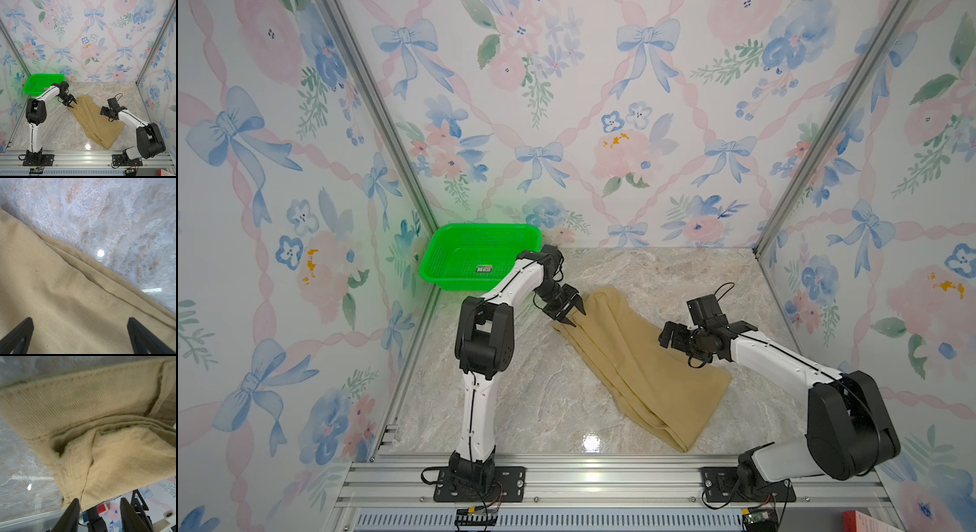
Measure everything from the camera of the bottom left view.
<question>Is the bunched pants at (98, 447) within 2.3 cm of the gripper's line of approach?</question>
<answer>Nope</answer>
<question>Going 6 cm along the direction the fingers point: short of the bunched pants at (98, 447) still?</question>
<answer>Nope</answer>
